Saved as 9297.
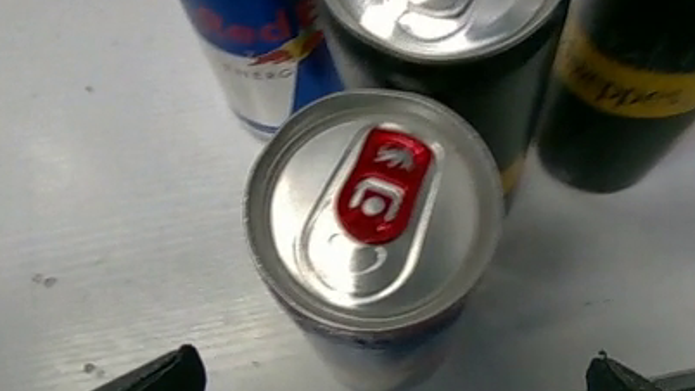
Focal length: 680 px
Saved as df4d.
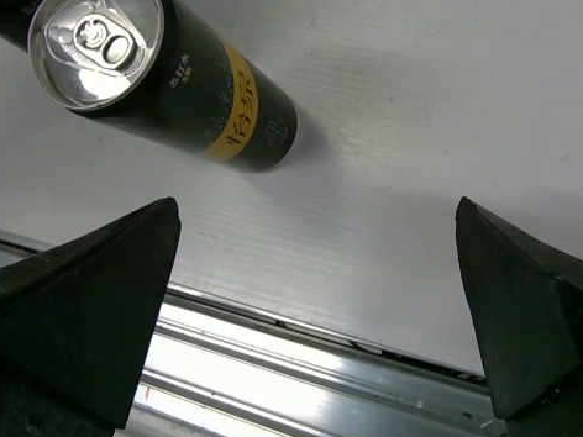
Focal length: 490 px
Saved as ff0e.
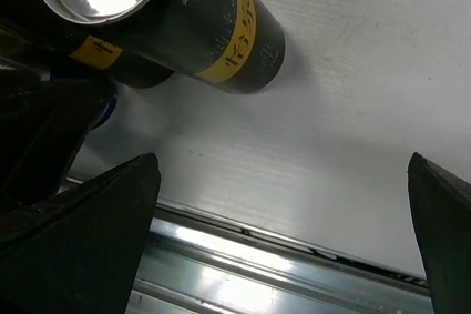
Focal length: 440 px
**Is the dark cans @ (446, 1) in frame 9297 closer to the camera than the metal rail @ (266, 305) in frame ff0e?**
Yes.

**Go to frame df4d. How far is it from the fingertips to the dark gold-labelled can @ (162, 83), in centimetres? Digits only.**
7.1

